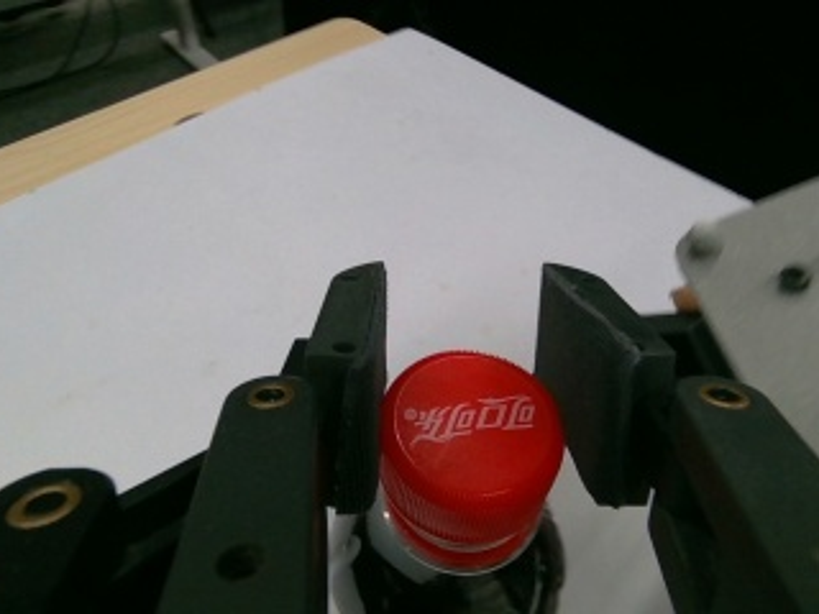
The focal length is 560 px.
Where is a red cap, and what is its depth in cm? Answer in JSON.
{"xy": [472, 420], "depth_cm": 9.2}
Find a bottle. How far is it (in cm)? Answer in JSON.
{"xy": [449, 551], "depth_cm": 9.0}
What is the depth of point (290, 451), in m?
0.064
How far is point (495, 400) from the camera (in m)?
0.095
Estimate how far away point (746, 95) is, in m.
0.681
